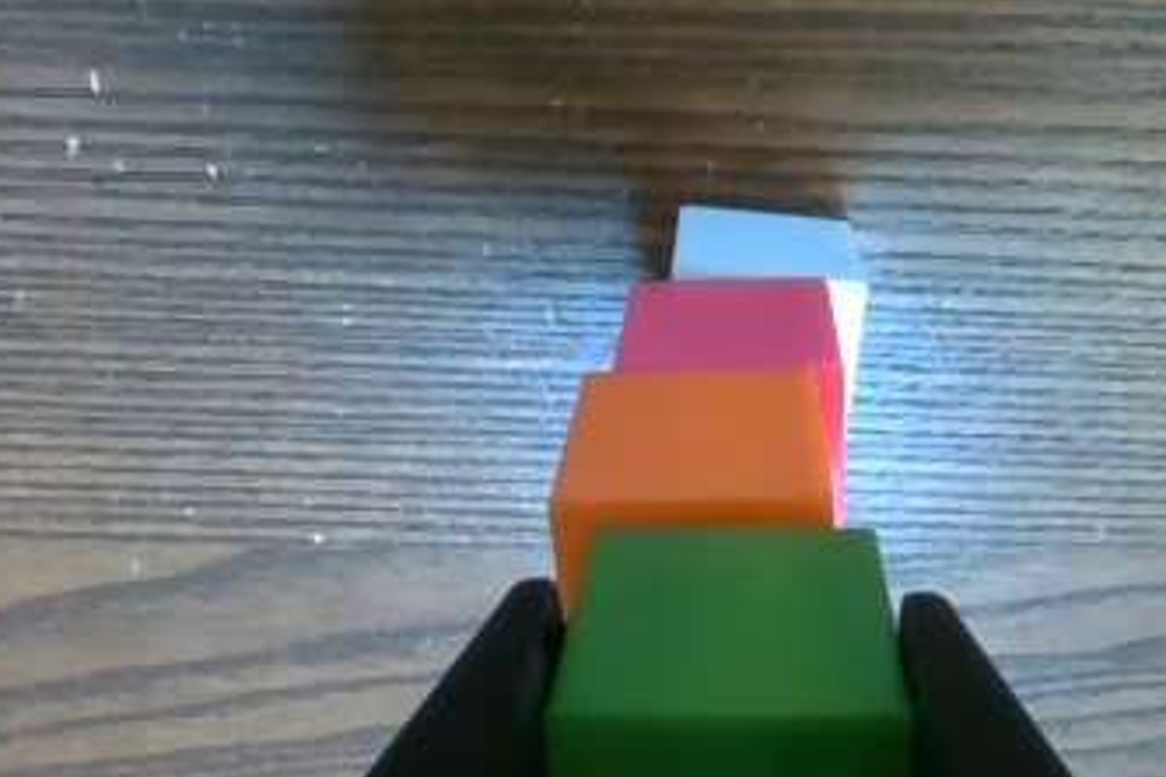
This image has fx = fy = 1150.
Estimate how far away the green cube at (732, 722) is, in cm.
7.6
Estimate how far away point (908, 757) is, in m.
0.077
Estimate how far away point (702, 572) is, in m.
0.091
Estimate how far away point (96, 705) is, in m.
0.206
